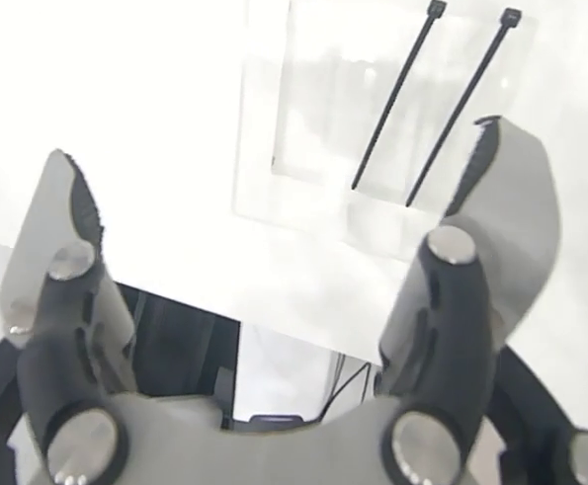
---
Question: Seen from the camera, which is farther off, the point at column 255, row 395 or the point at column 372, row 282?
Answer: The point at column 255, row 395 is further.

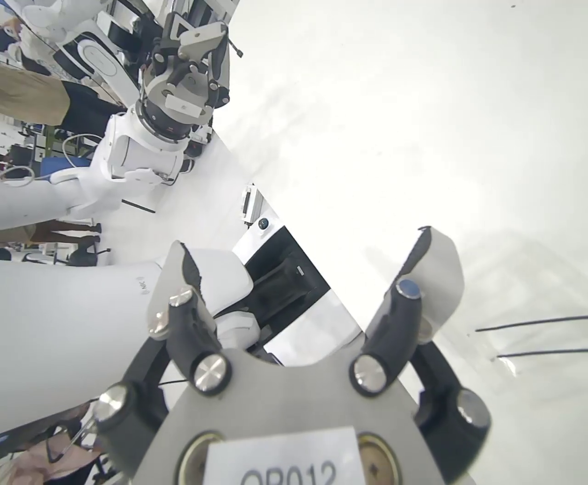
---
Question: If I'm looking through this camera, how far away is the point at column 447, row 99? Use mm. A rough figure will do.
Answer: The camera is 241 mm from the point at column 447, row 99.

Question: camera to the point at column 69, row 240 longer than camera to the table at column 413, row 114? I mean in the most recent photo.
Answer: Yes

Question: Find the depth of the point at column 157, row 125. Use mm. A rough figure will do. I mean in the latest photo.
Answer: It's 269 mm away.

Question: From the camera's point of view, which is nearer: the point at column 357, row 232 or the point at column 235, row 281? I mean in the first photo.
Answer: The point at column 357, row 232 is in front.

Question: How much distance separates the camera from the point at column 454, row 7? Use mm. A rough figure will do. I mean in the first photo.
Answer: Maybe 158 mm.

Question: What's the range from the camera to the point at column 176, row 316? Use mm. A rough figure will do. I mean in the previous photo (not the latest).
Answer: It's 865 mm away.

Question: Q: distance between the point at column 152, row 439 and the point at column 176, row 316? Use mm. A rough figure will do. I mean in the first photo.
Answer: That's roughly 820 mm.

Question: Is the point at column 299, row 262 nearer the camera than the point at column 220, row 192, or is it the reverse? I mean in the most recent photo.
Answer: The point at column 299, row 262 is closer to the camera.

